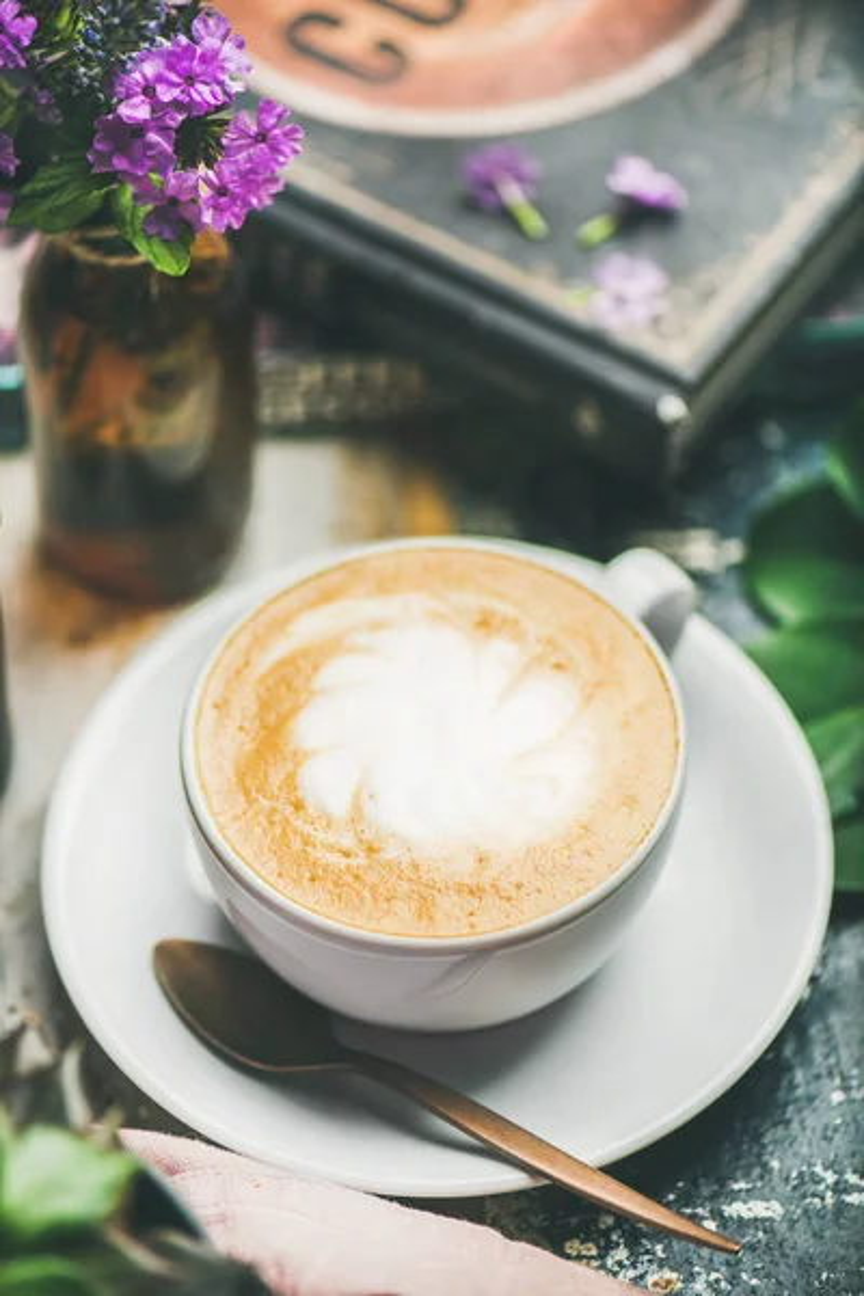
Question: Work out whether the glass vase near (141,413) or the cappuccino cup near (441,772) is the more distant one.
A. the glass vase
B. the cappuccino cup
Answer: A. the glass vase

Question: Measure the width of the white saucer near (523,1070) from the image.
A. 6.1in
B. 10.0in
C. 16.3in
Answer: A. 6.1in

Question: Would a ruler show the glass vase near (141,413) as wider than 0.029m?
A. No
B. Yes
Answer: B. Yes

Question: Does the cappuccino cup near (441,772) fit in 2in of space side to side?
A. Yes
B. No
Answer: B. No

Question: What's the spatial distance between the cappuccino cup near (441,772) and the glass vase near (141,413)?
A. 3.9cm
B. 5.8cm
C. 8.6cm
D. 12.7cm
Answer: D. 12.7cm

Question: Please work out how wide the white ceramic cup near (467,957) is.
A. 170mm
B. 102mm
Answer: B. 102mm

